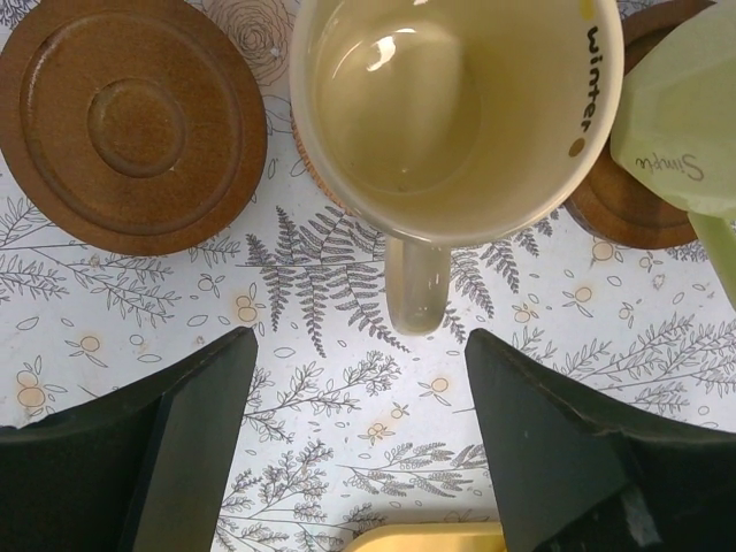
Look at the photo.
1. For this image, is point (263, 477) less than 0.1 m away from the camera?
No
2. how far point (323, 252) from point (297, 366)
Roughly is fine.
~0.06 m
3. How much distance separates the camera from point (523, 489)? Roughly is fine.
~0.10 m
